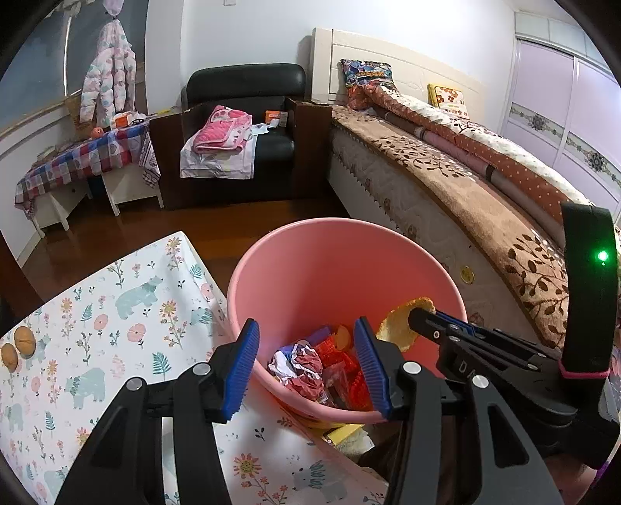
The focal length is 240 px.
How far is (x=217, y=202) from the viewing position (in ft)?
3.931

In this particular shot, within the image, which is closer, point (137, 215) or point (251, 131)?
point (251, 131)

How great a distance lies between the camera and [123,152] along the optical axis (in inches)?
34.60

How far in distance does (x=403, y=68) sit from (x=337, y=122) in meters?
1.022

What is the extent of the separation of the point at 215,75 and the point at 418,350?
5.735ft

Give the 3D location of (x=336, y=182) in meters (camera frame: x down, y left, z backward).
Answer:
(-0.408, -0.143, -1.156)

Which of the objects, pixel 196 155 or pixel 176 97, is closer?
pixel 196 155

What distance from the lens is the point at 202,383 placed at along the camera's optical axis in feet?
0.224

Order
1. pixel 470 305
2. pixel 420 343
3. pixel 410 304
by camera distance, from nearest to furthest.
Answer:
pixel 410 304, pixel 420 343, pixel 470 305

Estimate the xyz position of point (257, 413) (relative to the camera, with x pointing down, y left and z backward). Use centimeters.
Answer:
(11.1, 3.7, -15.0)

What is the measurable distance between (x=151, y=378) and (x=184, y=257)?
148 mm

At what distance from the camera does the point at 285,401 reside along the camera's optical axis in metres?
0.135

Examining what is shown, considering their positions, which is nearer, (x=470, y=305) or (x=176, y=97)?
(x=470, y=305)

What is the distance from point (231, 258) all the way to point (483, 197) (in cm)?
92.0

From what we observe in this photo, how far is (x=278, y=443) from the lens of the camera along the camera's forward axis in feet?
0.443

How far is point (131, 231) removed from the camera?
1.058 m

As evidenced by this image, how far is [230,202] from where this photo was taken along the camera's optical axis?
1224 mm

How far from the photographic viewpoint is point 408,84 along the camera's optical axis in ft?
4.444

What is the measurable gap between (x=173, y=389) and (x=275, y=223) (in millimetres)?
1120

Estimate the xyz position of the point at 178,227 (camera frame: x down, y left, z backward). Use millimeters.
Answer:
(-184, 669, -1094)

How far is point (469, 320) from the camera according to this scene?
1.396 feet

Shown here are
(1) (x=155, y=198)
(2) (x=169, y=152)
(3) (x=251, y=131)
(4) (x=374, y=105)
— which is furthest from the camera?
(1) (x=155, y=198)

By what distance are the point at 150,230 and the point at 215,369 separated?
130.4cm
